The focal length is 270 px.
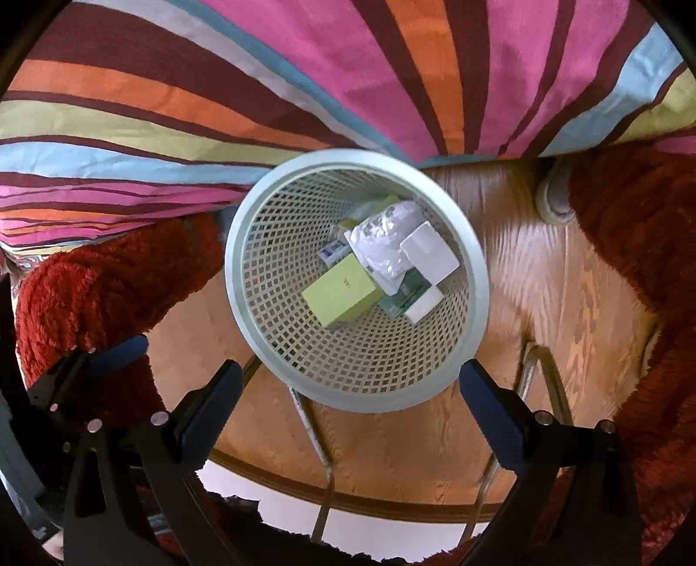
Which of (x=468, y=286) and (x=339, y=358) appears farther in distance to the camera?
(x=339, y=358)

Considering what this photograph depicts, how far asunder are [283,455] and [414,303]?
789 millimetres

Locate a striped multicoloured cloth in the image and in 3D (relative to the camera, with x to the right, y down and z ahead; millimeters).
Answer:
(261, 87), at (-36, -79, 79)

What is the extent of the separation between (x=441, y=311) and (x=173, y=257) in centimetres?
34.4

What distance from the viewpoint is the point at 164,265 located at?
0.892 feet

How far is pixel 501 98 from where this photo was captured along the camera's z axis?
0.094 metres

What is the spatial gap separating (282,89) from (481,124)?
0.425 ft

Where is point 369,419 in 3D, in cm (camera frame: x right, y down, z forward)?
(4.0, 31.3, 57.8)

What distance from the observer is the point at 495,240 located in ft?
1.245

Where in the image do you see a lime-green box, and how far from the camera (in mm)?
[341, 291], 317 mm

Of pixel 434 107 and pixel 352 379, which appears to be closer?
pixel 434 107

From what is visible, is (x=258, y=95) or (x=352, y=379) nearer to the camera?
(x=258, y=95)

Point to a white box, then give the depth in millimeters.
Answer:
(428, 252), 209 millimeters

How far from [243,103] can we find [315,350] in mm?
282

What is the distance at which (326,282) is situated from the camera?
0.325 meters

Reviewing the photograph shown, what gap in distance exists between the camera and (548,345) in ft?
1.299

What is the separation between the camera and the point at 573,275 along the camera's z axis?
1.132ft

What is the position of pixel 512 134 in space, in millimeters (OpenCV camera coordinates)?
(121, -115, 150)

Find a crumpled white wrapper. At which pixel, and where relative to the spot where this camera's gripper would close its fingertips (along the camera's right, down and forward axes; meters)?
(380, 244), offset (0.030, -0.084, 0.164)

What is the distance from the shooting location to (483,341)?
436 millimetres

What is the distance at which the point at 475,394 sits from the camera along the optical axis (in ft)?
0.303
